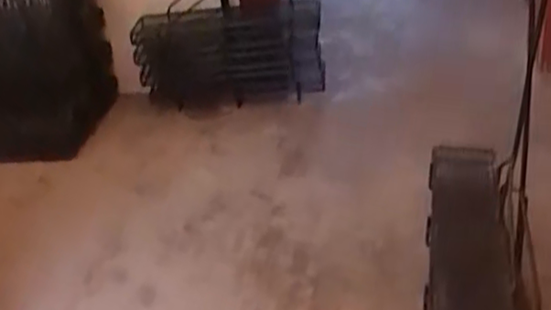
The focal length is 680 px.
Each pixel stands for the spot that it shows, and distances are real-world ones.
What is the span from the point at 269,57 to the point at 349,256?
1010mm

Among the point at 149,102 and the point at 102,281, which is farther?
the point at 149,102

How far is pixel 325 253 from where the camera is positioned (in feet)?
5.462

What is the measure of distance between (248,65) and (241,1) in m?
0.281

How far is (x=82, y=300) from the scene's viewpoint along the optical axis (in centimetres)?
165.0

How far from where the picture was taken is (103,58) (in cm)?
256.9

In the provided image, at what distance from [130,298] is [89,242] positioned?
469 millimetres

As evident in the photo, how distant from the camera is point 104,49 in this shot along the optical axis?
2.606m

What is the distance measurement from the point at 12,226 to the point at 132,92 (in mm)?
871

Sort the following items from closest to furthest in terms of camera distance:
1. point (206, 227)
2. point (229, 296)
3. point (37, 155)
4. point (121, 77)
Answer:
point (229, 296), point (206, 227), point (37, 155), point (121, 77)

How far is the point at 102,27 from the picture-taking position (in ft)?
8.556

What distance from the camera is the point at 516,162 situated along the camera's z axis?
4.547ft

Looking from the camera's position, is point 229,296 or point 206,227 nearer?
point 229,296

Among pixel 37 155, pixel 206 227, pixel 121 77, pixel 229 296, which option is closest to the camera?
pixel 229 296

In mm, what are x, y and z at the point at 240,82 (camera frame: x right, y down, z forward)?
(-129, -264, 2492)

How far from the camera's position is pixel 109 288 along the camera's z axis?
1648 mm

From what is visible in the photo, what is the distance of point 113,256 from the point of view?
1.669 meters

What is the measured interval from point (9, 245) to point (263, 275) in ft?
2.489

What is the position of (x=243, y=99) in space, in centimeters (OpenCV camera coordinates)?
(-11.8, -20.3, 247.3)

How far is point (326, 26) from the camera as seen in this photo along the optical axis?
2850mm

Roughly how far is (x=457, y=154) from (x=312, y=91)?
0.806 m

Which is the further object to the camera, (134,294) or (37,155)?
(37,155)

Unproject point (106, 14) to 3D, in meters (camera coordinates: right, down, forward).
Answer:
(-0.648, -0.541, 2.613)
